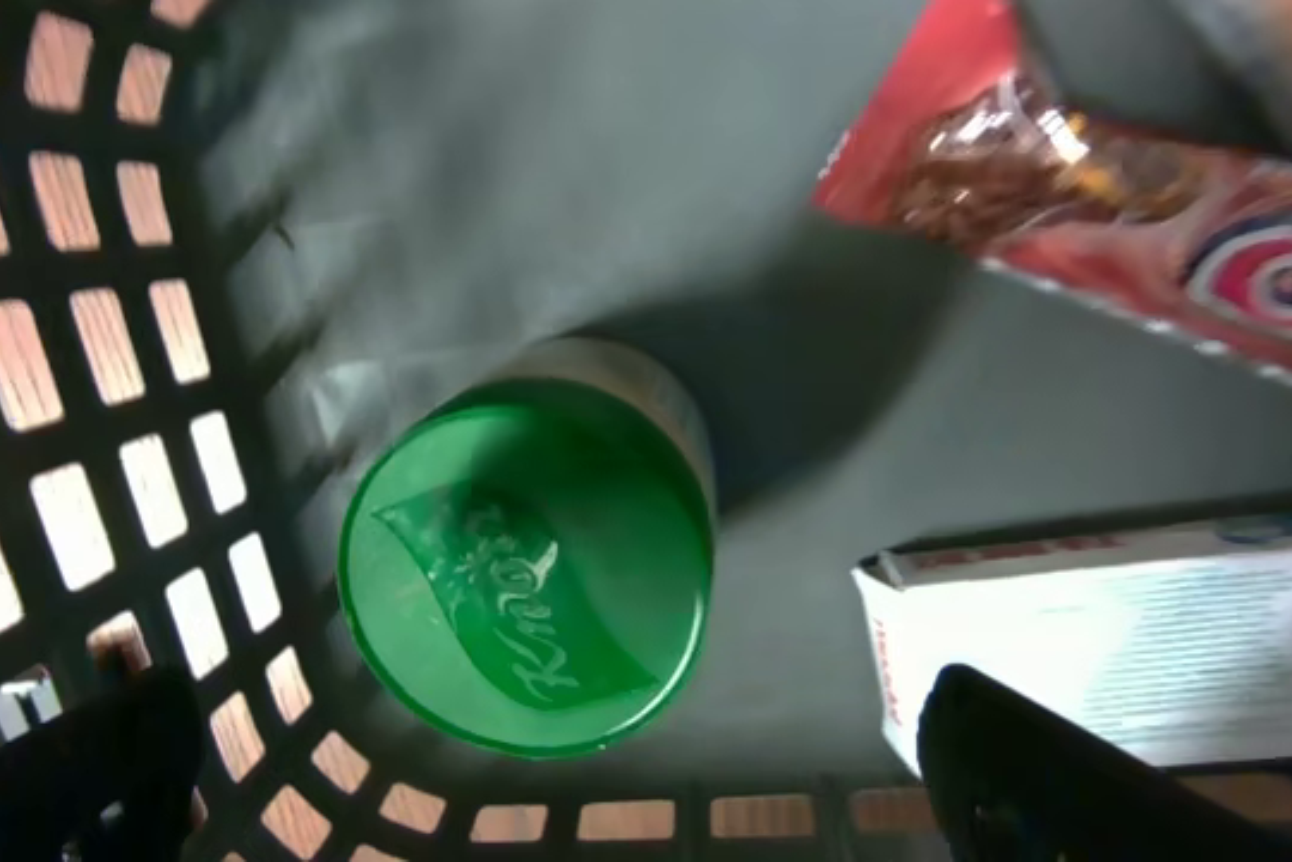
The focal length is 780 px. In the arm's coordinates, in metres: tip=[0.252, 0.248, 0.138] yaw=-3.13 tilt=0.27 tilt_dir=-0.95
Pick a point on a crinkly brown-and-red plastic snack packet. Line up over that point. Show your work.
Crinkly brown-and-red plastic snack packet: pixel (1152, 223)
Spot straight below the gripper: (580, 585)
Error right in the picture ≈ 0.106 m
Error up in the picture ≈ 0.061 m
Picture right, in the arm's axes = (cos(yaw), sin(yaw)) = (cos(-3.13), sin(-3.13)) = (-1.000, -0.012)
Picture up, in the arm's axes = (-sin(yaw), cos(yaw)) = (0.012, -1.000)
Move = error right × picture right + error up × picture up = 0.106 × (-1.000, -0.012) + 0.061 × (0.012, -1.000) = (-0.105, -0.062) m
New position = tip + move = (0.252, 0.248) + (-0.105, -0.062) = (0.147, 0.186) m
Distance to move = √((-0.105)² + (-0.062)²) = 0.122 m
Already lined up (within 0.02 m)? 0.122 ≥ 0.02, so no
